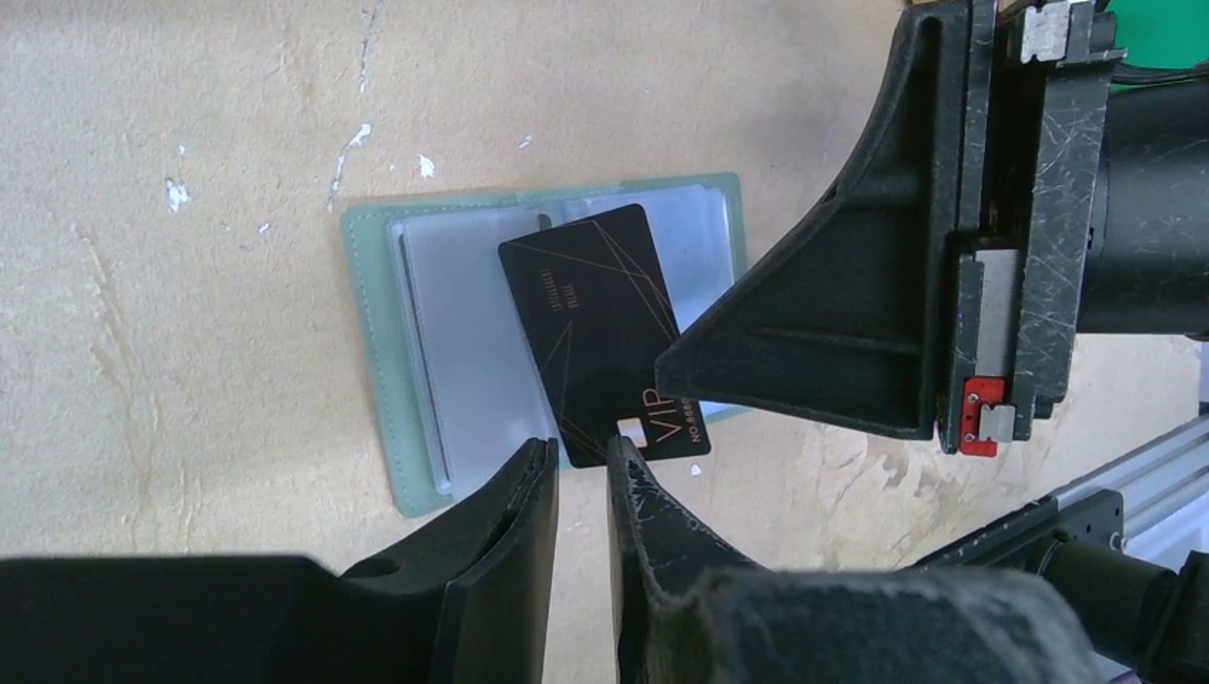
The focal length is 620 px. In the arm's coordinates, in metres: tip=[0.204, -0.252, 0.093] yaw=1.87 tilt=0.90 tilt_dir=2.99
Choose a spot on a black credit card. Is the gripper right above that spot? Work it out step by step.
Black credit card: at (585, 314)
Spot straight below the gripper: (484, 408)
Gap right in the picture ≈ 0.025 m
Gap up in the picture ≈ 0.033 m
Picture right, in the arm's axes = (cos(yaw), sin(yaw)) = (cos(1.87), sin(1.87)) = (-0.295, 0.956)
Picture up, in the arm's axes = (-sin(yaw), cos(yaw)) = (-0.956, -0.295)
Move = gap right × picture right + gap up × picture up = 0.025 × (-0.295, 0.956) + 0.033 × (-0.956, -0.295) = (-0.039, 0.014) m
Goal = tip + move = (0.204, -0.252) + (-0.039, 0.014) = (0.165, -0.238) m
Length of the move = √((-0.039)² + 0.014²) = 0.041 m
Lined up (within 0.02 m)? 0.041 ≥ 0.02, so no
